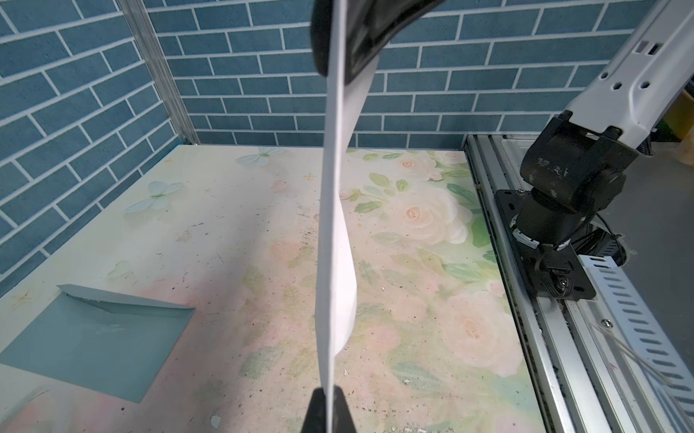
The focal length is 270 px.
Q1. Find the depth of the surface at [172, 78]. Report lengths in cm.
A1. Approximately 66.2 centimetres.

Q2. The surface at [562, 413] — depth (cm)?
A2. Approximately 25.1 centimetres.

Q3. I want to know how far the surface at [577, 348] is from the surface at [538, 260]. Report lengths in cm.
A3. Approximately 10.0 centimetres.

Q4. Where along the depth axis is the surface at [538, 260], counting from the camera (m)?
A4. Approximately 0.359 metres.

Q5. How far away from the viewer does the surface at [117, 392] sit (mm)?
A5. Approximately 256 millimetres.

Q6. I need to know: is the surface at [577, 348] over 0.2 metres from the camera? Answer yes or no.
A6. Yes.

